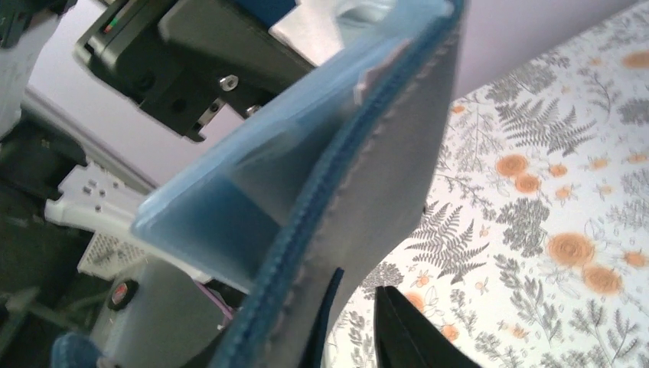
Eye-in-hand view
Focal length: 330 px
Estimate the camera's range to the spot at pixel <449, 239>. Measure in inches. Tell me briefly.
Estimated at 17.7 inches.

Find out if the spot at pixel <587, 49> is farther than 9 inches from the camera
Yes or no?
yes

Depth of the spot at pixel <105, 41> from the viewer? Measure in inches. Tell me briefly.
Depth: 4.2 inches.

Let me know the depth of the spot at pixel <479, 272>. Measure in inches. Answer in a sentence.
It's about 15.8 inches away.

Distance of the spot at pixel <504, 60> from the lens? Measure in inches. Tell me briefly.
Maybe 24.4 inches.

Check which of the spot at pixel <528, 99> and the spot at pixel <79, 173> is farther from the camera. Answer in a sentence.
The spot at pixel <528, 99> is more distant.

